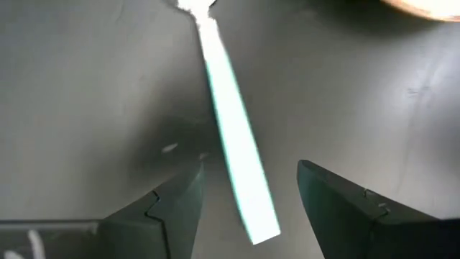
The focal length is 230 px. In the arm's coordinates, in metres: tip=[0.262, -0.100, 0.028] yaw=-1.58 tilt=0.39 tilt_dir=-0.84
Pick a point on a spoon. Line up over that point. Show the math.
Spoon: at (249, 185)
Spot straight below the gripper: (232, 158)
Error right in the image ≈ 0.011 m
Error up in the image ≈ -0.019 m
Image right, in the arm's axes = (cos(yaw), sin(yaw)) = (cos(-1.58), sin(-1.58)) = (-0.009, -1.000)
Image up, in the arm's axes = (-sin(yaw), cos(yaw)) = (1.000, -0.009)
Move = error right × image right + error up × image up = 0.011 × (-0.009, -1.000) + (-0.019) × (1.000, -0.009) = (-0.019, -0.011) m
New position = tip + move = (0.262, -0.100) + (-0.019, -0.011) = (0.243, -0.111) m
Length of the move = √((-0.019)² + (-0.011)²) = 0.022 m
Lined up before moving (within 0.02 m)? 0.022 ≥ 0.02, so no
